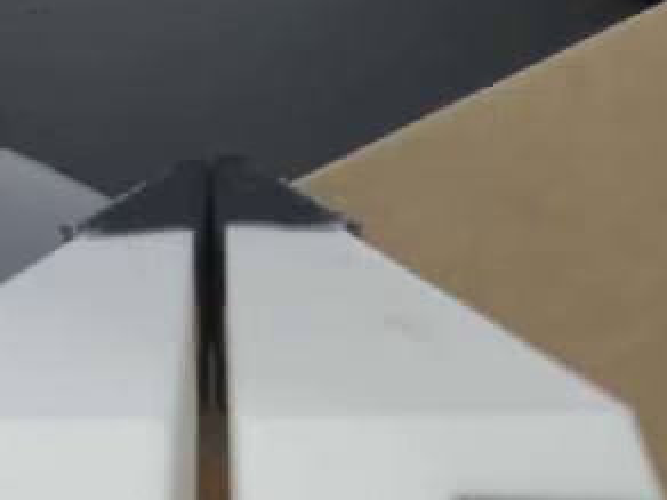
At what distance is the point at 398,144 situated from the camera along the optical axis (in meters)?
0.184

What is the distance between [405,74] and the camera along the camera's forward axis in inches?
13.51

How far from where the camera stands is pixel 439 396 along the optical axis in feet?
0.234

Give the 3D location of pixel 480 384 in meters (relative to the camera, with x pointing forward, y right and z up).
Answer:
(0.073, 0.007, -0.007)

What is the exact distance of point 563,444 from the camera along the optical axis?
67mm

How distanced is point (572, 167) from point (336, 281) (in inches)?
3.97

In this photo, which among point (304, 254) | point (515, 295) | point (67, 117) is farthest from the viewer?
point (67, 117)

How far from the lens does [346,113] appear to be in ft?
1.101

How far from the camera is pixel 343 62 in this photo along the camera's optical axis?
1.122 feet

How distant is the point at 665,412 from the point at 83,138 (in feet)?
0.601

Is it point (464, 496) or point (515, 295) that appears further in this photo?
point (515, 295)

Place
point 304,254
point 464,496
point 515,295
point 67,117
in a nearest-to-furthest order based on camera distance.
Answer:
point 464,496, point 304,254, point 515,295, point 67,117

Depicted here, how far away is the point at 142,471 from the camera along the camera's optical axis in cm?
6.5

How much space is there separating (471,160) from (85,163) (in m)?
0.153

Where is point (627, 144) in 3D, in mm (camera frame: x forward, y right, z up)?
(187, 37, 13)

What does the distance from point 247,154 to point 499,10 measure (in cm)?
7.6

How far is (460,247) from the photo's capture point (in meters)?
0.178

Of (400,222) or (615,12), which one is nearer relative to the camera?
(400,222)

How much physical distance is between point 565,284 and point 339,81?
17.0cm

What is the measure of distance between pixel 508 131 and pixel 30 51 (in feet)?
0.573

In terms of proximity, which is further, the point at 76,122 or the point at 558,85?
the point at 76,122

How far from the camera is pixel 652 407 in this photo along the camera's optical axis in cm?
17.1

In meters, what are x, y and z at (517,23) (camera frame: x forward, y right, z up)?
(0.355, 0.044, 0.055)
